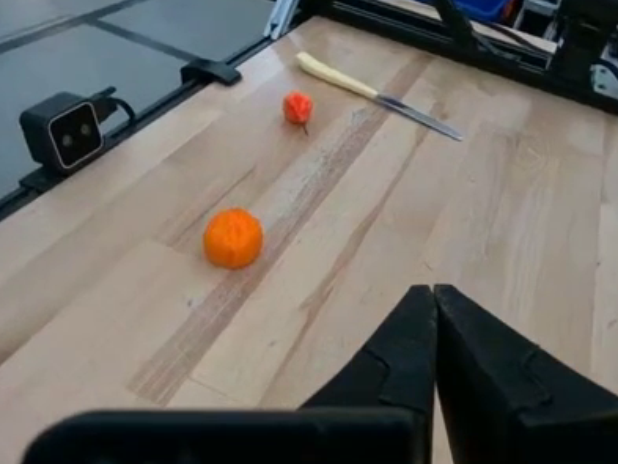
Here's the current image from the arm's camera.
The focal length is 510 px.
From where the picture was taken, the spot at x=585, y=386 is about 2.3 inches away.
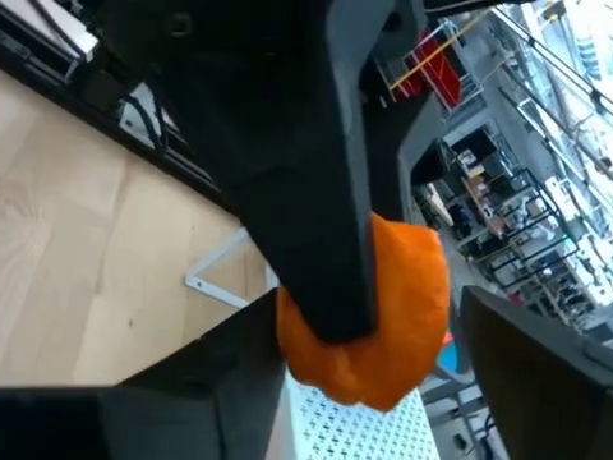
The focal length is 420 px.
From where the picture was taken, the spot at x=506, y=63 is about 193.4 inches away.
